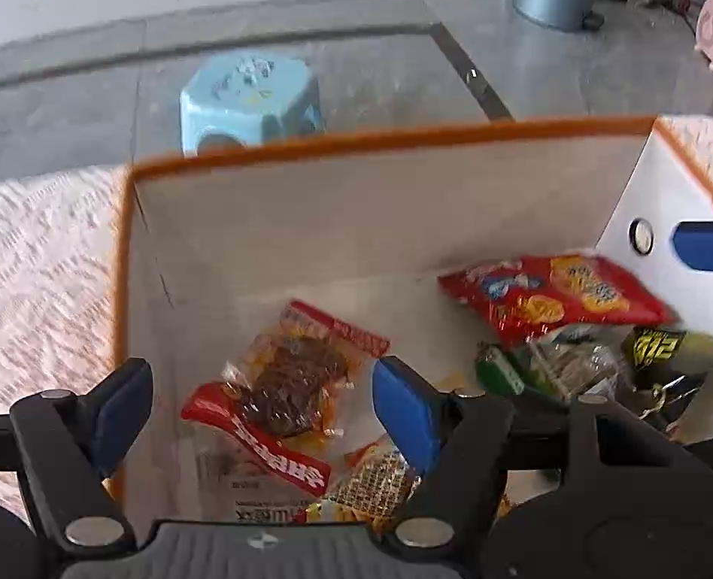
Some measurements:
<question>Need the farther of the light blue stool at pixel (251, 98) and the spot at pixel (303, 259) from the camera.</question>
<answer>the light blue stool at pixel (251, 98)</answer>
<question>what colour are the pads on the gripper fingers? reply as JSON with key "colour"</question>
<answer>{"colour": "blue"}</answer>
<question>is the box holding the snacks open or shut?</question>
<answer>open at the top</answer>
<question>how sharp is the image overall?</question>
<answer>a bit soft and blurry</answer>
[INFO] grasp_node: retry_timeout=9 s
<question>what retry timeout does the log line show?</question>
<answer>The retry timeout is 9 s.</answer>
